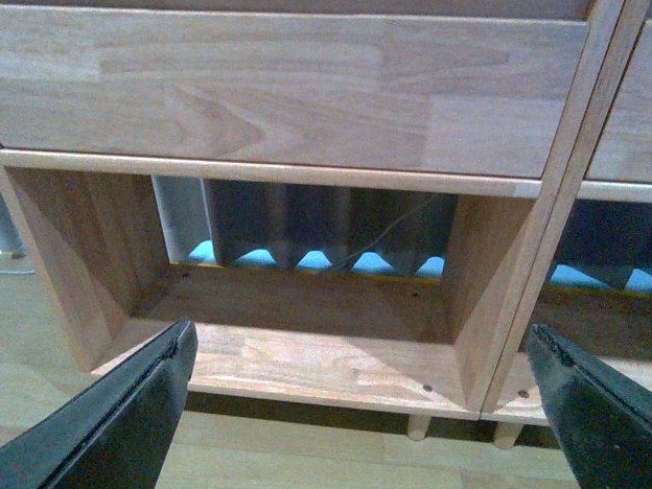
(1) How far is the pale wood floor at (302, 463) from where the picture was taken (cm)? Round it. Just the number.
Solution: 62
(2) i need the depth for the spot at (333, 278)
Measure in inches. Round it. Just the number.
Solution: 34
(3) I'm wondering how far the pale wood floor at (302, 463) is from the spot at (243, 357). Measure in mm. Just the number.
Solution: 182
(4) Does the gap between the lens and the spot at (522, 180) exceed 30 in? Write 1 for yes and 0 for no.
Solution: 0
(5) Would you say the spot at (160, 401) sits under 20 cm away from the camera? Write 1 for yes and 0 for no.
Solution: 1
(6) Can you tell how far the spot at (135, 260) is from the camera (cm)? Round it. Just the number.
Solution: 72
